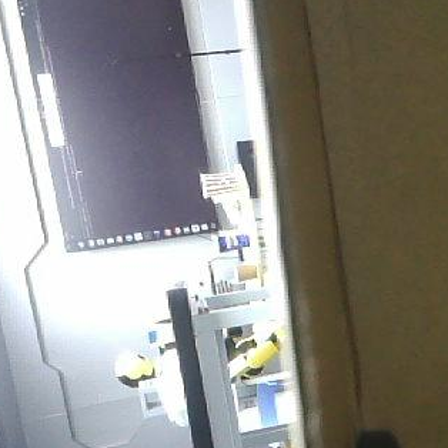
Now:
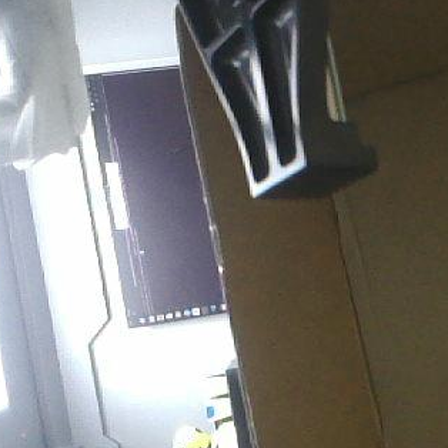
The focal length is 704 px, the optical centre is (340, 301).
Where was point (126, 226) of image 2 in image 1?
[62, 143]
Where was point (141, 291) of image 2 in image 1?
[80, 214]
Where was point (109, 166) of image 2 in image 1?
[41, 77]
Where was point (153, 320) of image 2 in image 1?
[93, 244]
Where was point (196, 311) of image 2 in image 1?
[138, 236]
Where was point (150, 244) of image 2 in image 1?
[88, 164]
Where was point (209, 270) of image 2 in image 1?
[151, 192]
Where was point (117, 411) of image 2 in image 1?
[57, 338]
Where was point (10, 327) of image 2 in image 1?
out of view
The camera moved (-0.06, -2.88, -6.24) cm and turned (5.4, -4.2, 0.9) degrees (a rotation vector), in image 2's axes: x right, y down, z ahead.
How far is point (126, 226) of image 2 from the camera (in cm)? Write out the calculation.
Same point in image 1: (62, 143)
Lens distortion: small
With the camera's turn undone = (62, 143) rotated by (-5.4, 4.2, -0.9) degrees = (122, 218)
Shift in y = 218 - 226 = -8 px, too small to triangulate
Estimated depth: about 445.0 cm
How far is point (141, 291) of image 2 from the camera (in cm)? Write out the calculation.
Same point in image 1: (80, 214)
Lens distortion: small
With the camera's turn undone = (80, 214) rotated by (-5.4, 4.2, -0.9) degrees = (138, 286)
Shift in y = 286 - 291 = -5 px, too small to triangulate
Estimated depth: about 447.2 cm
